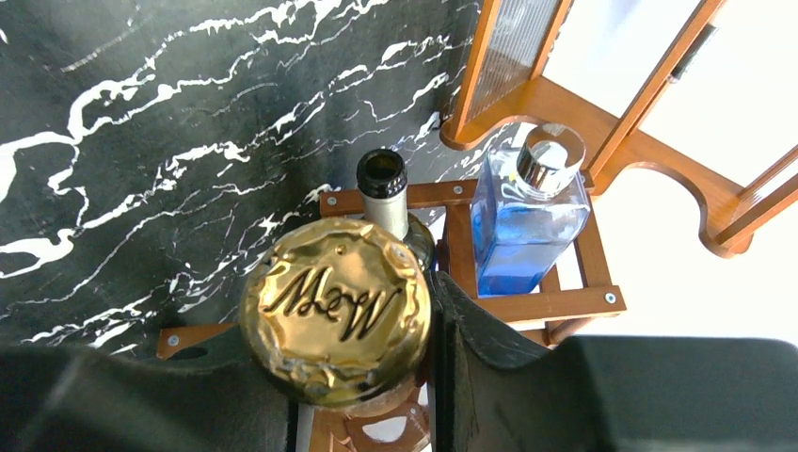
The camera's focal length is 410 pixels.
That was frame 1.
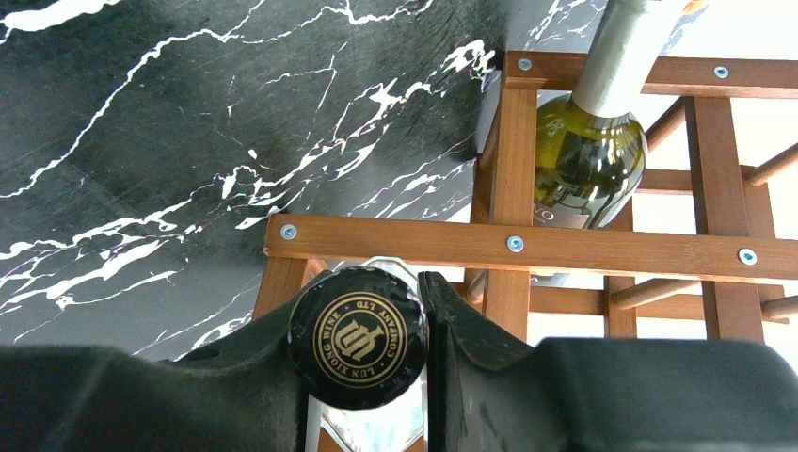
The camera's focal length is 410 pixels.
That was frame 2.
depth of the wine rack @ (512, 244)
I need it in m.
Around 0.187 m
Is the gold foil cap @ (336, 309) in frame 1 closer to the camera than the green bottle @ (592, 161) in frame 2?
Yep
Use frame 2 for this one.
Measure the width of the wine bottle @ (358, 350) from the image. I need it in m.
Around 0.029 m
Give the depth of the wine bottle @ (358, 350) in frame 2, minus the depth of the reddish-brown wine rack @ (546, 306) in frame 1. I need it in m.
-0.215 m
